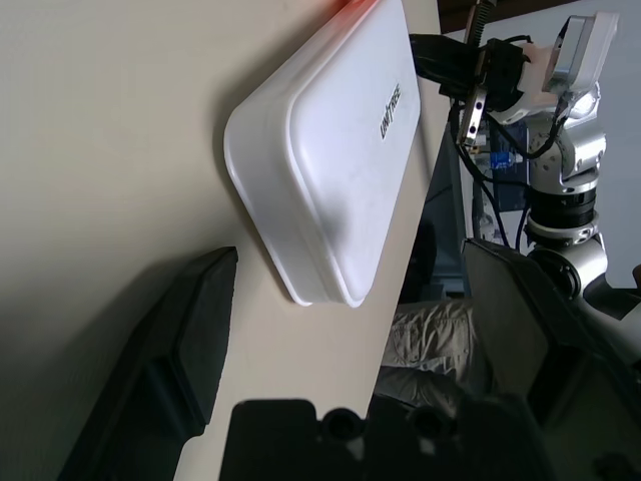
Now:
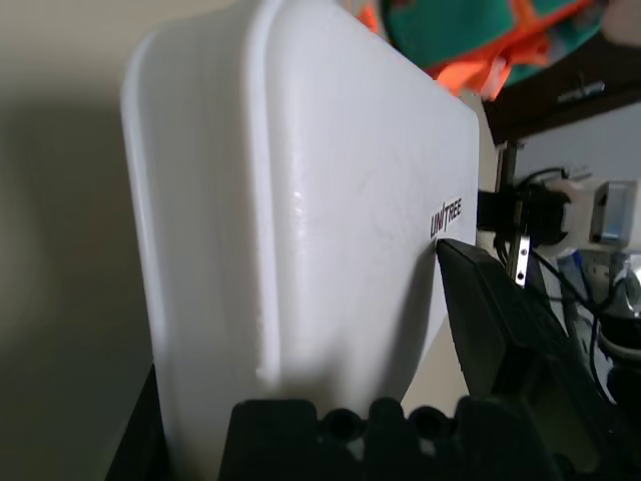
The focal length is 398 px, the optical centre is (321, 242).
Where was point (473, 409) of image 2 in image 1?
on the gripper
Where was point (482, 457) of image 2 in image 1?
on the gripper
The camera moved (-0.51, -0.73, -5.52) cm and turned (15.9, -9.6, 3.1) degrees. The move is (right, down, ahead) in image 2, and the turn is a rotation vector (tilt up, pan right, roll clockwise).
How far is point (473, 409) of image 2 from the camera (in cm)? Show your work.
Match in image 1: it moves with the camera, so can't triangulate
Estimated depth: about 6.4 cm
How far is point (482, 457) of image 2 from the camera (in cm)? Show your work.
Match in image 1: it moves with the camera, so can't triangulate
Estimated depth: about 5.7 cm
